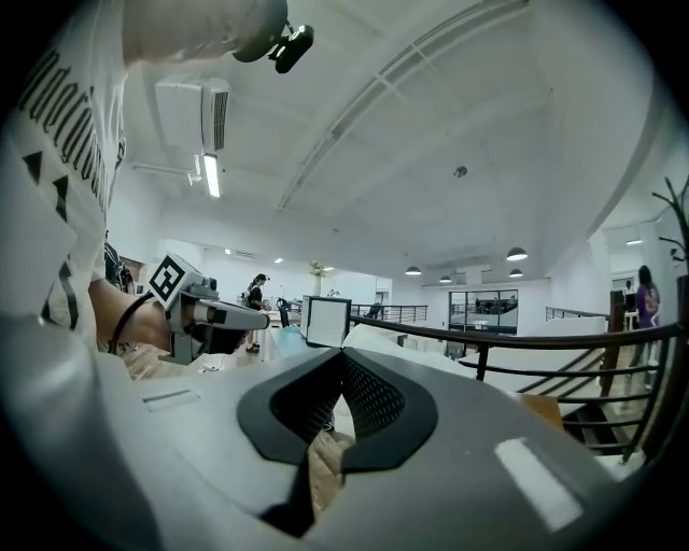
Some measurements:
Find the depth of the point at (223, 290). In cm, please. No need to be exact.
It's roughly 647 cm from the lens.
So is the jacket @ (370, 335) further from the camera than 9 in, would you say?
yes
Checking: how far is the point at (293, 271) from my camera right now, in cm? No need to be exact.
Estimated at 690 cm.
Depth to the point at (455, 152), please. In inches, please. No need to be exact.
82 in from the camera.
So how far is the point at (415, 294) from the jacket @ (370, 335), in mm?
approx 6516 mm
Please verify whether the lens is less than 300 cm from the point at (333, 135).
yes
